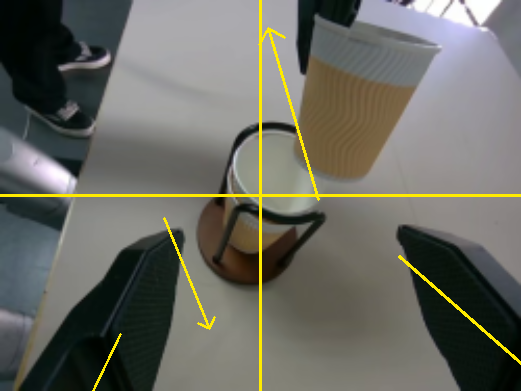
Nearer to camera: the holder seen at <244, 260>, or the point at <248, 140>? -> point at <248, 140>
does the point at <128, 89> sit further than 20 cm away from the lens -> yes
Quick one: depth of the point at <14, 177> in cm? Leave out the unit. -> 41.1
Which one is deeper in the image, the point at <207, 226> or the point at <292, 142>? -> point at <207, 226>
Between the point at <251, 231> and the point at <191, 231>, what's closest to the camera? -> point at <251, 231>
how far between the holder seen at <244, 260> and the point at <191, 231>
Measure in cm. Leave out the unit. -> 6.0
